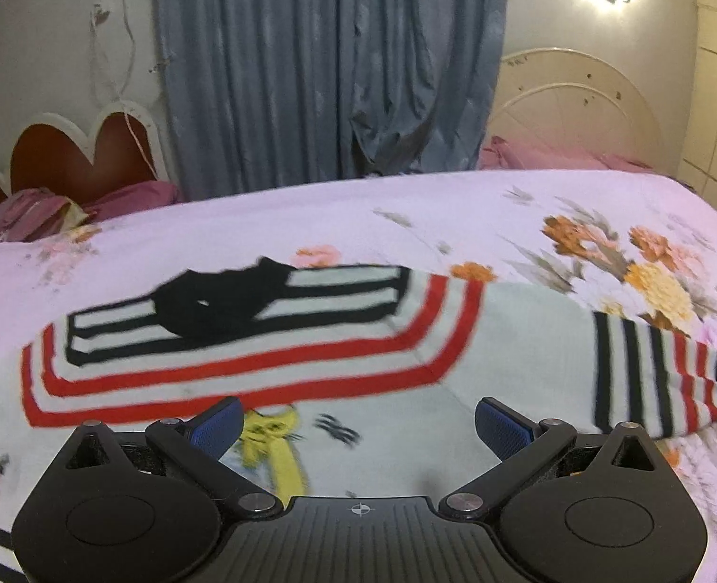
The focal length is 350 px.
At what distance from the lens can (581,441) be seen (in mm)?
78

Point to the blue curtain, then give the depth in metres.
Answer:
[333, 82], 1.331 metres

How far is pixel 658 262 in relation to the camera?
15.23 inches

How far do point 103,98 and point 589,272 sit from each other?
1.917 meters

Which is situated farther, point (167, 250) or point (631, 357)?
point (167, 250)

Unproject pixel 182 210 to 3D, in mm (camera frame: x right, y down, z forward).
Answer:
(-298, -142, 542)

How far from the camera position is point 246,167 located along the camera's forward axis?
1.482 m

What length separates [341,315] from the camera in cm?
33.1

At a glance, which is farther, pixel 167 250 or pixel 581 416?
pixel 167 250

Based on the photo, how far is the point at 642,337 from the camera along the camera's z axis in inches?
11.25

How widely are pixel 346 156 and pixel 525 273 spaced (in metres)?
1.307

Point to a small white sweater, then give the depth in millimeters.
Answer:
[314, 366], 287 millimeters

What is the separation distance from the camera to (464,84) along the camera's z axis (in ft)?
4.301

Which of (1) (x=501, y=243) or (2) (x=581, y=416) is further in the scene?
(1) (x=501, y=243)

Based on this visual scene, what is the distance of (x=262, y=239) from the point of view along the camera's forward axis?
45.1 cm

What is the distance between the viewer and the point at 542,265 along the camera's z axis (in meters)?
0.393

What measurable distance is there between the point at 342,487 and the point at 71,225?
5.390 ft

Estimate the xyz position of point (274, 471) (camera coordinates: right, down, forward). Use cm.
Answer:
(-5.8, 12.3, 21.7)

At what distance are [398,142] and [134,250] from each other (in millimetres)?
1207
